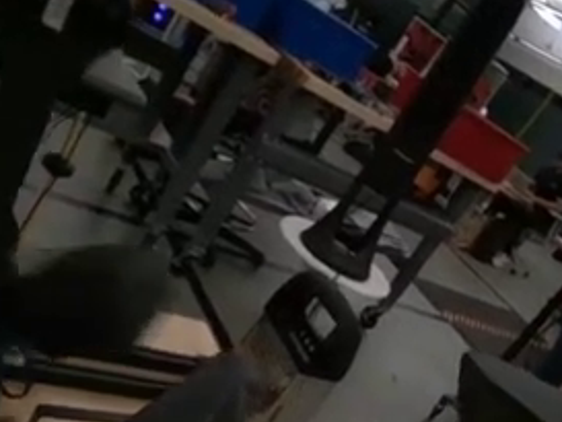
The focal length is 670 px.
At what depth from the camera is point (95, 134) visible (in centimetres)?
358.3

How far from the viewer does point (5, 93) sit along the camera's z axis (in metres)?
0.508

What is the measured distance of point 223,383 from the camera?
88mm

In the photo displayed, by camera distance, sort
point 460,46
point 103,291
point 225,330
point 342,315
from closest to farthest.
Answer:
point 103,291 → point 342,315 → point 460,46 → point 225,330

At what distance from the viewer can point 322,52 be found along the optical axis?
2.788 meters

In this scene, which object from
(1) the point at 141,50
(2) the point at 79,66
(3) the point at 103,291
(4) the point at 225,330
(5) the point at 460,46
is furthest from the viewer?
(1) the point at 141,50

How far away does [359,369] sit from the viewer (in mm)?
3013

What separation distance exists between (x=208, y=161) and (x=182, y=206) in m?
0.276

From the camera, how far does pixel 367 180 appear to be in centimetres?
199.7

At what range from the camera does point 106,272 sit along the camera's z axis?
0.713 ft

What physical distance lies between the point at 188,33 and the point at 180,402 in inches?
121.72

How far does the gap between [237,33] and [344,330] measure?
6.651ft

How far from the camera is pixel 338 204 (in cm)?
204.8

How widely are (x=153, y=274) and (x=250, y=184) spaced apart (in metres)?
2.579

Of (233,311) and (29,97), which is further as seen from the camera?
(233,311)

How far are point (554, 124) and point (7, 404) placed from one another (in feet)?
18.532

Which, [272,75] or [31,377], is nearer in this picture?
[31,377]

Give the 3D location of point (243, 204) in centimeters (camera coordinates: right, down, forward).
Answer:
(-18.1, -2.5, 330.4)

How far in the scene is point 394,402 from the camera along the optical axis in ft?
9.492

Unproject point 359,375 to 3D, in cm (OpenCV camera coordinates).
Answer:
(35.3, 74.5, 297.1)

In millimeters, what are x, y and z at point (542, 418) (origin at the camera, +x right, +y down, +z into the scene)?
(31, 24, 76)

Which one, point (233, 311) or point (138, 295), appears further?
point (233, 311)

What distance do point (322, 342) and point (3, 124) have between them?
356 millimetres
